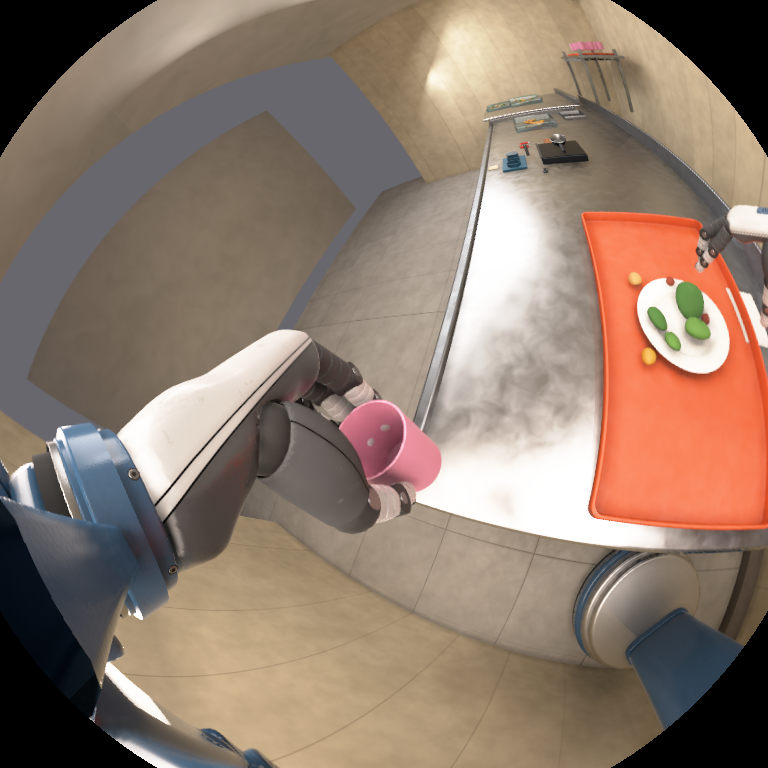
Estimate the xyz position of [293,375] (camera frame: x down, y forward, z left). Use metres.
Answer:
(-0.004, 0.126, 0.044)

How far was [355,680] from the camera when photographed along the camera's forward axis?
48.6 cm

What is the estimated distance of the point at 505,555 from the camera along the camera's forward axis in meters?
1.056

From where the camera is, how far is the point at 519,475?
471mm

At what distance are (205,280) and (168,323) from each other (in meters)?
0.738

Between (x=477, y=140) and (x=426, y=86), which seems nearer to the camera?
(x=426, y=86)

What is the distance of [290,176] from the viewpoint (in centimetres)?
342.0

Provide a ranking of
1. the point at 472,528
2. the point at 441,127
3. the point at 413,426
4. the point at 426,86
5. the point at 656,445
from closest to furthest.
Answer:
the point at 413,426
the point at 656,445
the point at 472,528
the point at 426,86
the point at 441,127

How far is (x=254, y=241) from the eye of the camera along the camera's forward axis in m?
3.206

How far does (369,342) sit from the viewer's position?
2363mm

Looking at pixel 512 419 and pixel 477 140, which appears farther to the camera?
pixel 477 140

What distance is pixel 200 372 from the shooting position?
2.848m

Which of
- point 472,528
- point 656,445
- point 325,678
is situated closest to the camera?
point 656,445

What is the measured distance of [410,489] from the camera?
0.648ft

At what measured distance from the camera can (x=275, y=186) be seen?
3.259 meters

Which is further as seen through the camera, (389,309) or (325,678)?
(389,309)

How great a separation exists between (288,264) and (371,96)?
118.40 inches

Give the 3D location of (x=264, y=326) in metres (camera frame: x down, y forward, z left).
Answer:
(-0.825, 3.539, 1.714)

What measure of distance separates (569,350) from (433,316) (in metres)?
1.632

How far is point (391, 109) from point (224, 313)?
3817mm

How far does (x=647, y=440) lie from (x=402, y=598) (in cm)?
147.0

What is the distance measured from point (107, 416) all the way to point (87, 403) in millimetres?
306

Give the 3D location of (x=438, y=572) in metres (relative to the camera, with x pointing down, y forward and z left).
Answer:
(1.019, 1.186, -0.295)
